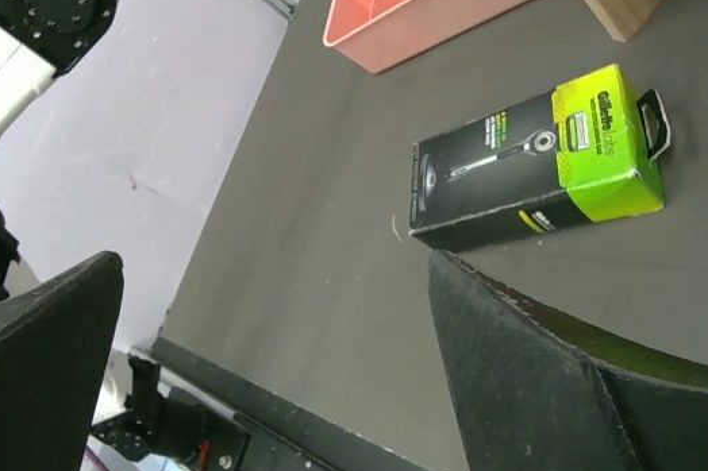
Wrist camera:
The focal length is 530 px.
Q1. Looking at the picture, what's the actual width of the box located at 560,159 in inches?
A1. 4.2

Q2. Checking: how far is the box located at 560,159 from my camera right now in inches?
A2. 15.1

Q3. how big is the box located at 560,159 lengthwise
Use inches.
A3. 7.8

